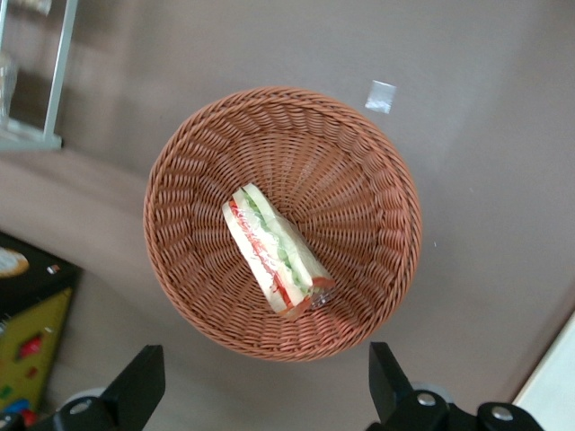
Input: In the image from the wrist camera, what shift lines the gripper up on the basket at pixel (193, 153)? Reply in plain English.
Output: 91 millimetres left and 89 millimetres up to line up with the basket.
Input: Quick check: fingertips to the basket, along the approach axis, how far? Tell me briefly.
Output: 231 millimetres more.
